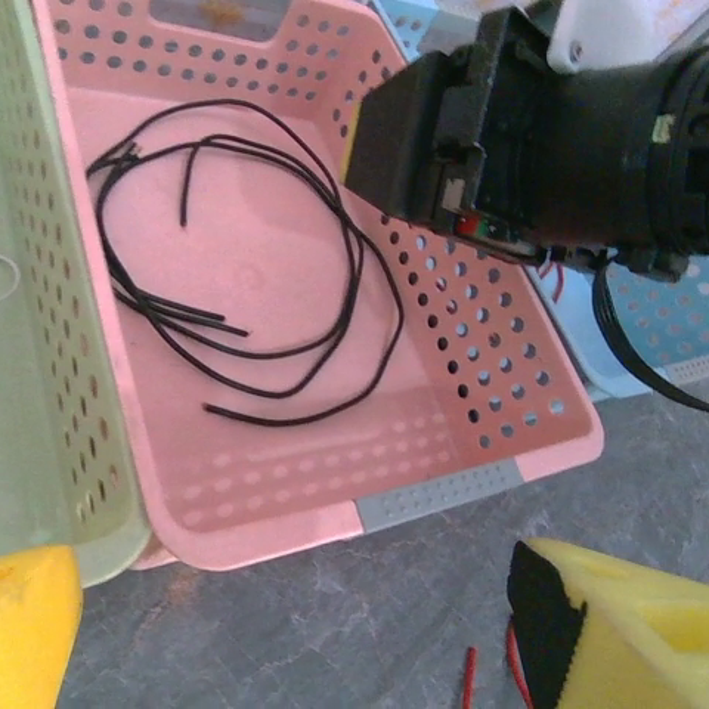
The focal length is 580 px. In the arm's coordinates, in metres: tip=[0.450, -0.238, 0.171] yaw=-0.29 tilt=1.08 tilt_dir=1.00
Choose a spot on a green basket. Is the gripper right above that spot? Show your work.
Green basket: pixel (42, 296)
Where the gripper would land: (106, 653)
Gap right in the image ≈ -0.053 m
Gap up in the image ≈ 0.124 m
Image right, in the arm's axes = (cos(yaw), sin(yaw)) = (cos(-0.29), sin(-0.29)) = (0.958, -0.286)
Image up, in the arm's axes = (-sin(yaw), cos(yaw)) = (0.286, 0.958)
Move = gap right · image right + gap up · image up = -0.053 · (0.958, -0.286) + 0.124 · (0.286, 0.958) = (-0.015, 0.134) m
New position = tip + move = (0.450, -0.238) + (-0.015, 0.134) = (0.435, -0.104) m
Distance to move = √((-0.015)² + 0.134²) = 0.135 m
Lined up (within 0.02 m)? 0.135 ≥ 0.02, so no
